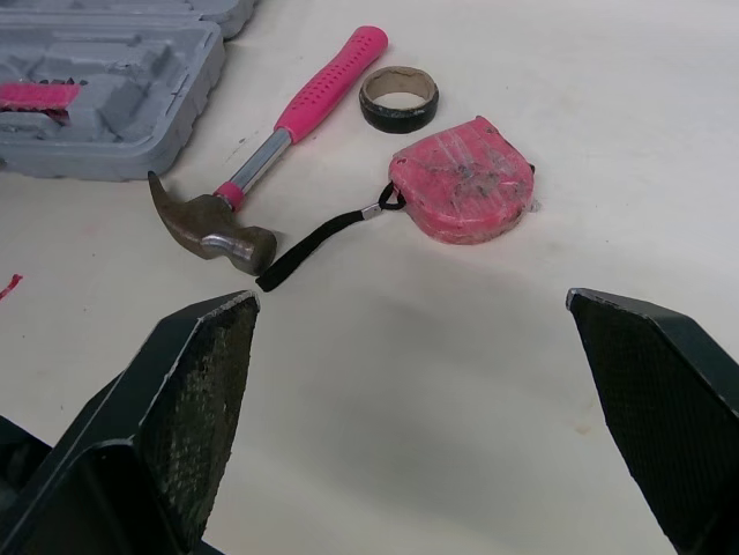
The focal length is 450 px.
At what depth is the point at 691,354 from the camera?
0.07 metres

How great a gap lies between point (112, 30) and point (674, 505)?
0.35 m

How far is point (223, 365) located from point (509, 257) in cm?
14.9

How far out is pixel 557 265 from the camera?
0.637 feet

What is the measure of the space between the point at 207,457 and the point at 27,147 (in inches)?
9.11

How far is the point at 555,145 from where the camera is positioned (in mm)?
239

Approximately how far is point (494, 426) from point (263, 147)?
0.554ft

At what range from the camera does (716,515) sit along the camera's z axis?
0.06 meters

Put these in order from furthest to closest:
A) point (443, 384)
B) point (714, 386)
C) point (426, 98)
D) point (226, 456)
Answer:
point (426, 98) > point (443, 384) > point (226, 456) > point (714, 386)

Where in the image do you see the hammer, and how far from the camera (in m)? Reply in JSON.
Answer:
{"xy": [269, 150], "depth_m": 0.228}

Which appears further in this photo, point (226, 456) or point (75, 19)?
point (75, 19)

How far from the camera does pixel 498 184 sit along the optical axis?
203mm

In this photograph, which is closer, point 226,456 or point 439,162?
point 226,456

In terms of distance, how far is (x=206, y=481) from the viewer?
0.07 m

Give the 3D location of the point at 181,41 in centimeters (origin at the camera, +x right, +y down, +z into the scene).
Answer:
(-11.6, -14.6, 27.6)

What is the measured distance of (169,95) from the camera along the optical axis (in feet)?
0.84

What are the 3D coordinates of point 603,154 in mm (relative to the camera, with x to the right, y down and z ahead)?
(120, -64, 232)

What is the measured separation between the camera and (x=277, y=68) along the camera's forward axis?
0.943 feet
